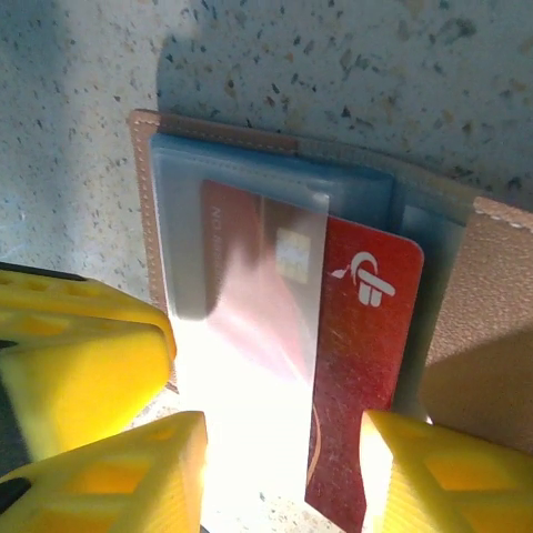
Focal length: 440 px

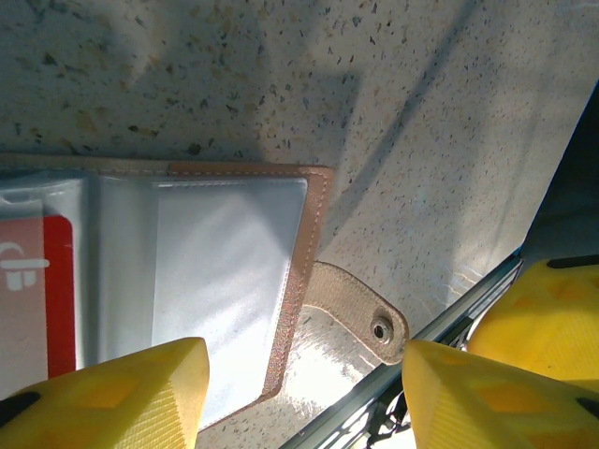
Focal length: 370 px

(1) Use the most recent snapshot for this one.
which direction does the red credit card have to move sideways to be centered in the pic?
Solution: right
